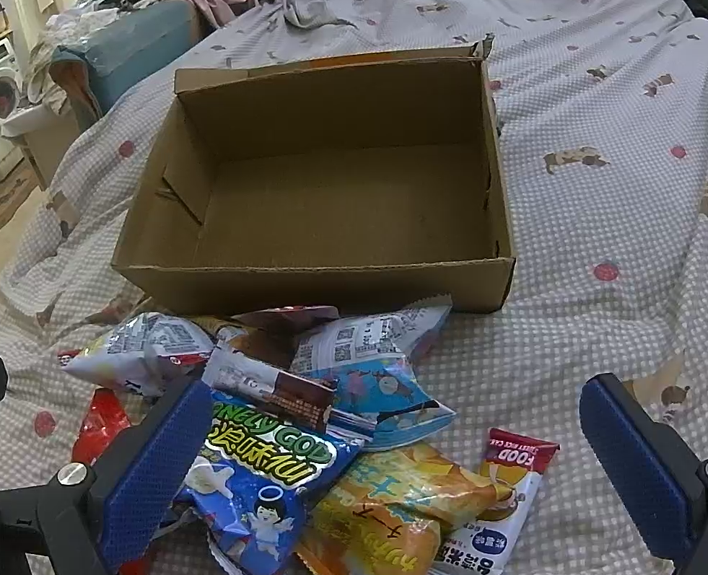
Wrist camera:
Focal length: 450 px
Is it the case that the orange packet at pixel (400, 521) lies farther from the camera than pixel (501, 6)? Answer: Nope
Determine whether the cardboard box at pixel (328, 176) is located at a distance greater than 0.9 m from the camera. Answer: Nope
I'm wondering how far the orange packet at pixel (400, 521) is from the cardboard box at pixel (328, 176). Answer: 0.317 m
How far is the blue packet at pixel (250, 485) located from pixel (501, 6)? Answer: 1.177 m
